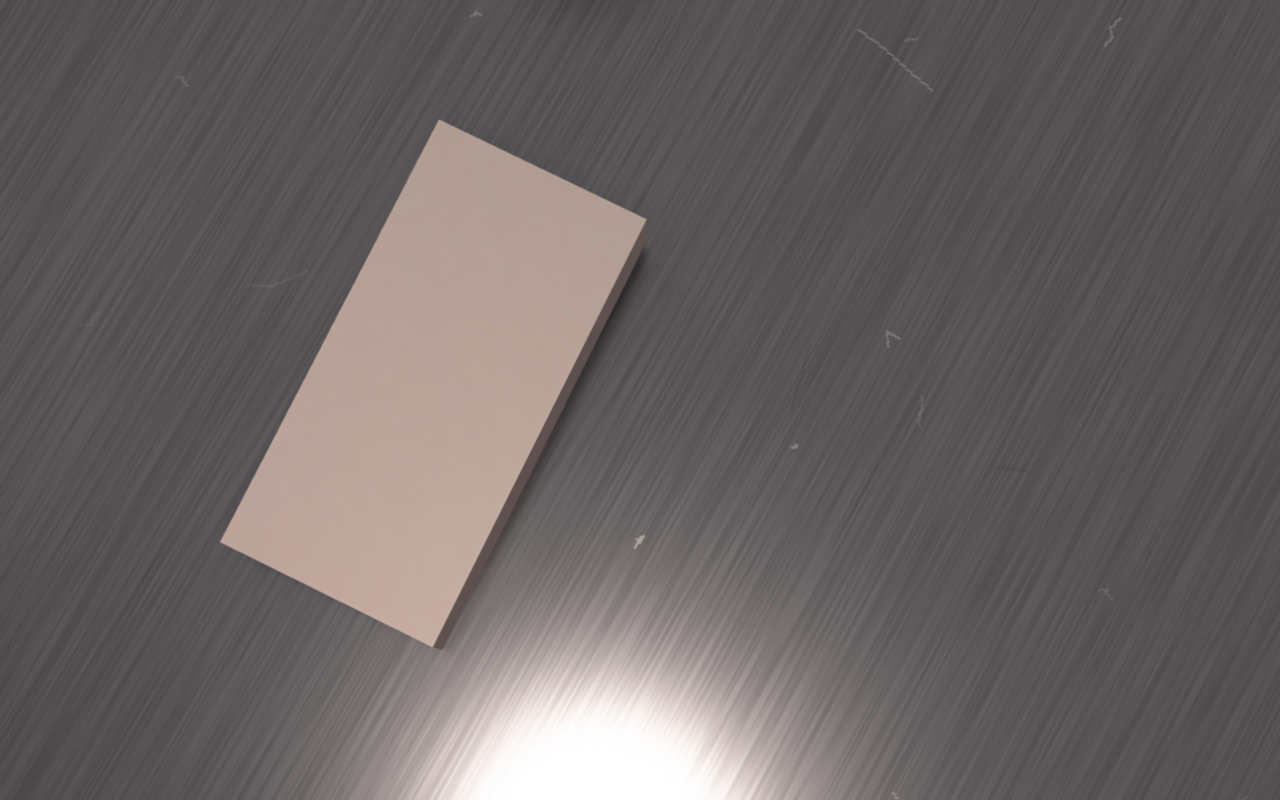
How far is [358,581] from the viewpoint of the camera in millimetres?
445

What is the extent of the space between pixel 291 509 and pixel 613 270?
8.5 centimetres

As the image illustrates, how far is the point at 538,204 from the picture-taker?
45.7 centimetres

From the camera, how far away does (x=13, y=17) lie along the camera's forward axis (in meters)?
0.488

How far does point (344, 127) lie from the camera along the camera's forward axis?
48.5cm

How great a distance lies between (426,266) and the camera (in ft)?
1.493

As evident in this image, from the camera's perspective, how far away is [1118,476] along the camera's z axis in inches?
18.74

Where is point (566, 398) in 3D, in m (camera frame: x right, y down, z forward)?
(-0.016, 0.000, 0.473)

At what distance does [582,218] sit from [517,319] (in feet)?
0.086

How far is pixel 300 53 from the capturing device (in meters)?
0.488

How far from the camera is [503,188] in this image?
458 millimetres

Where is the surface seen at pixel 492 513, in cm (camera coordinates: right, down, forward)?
(-3.1, 2.4, 44.8)

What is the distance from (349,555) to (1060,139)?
0.616 ft

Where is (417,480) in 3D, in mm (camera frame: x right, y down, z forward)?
(-47, 17, 449)

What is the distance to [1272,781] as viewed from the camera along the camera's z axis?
18.37 inches

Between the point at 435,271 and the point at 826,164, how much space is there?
9.6cm

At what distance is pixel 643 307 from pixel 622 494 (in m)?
0.043

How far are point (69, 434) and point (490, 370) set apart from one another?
0.100 m
